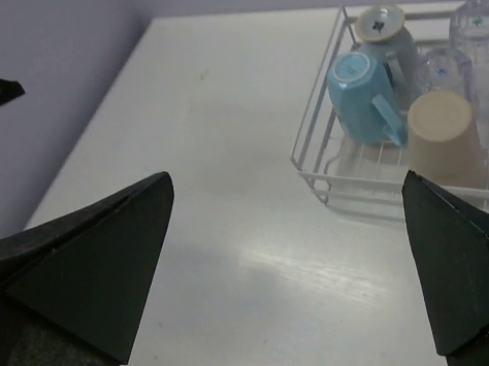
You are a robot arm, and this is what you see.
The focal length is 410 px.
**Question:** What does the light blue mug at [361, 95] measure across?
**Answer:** Roughly 72 mm.

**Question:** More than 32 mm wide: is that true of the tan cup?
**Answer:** Yes.

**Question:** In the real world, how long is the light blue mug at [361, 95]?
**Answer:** Roughly 121 mm.

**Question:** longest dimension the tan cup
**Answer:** Roughly 100 mm.

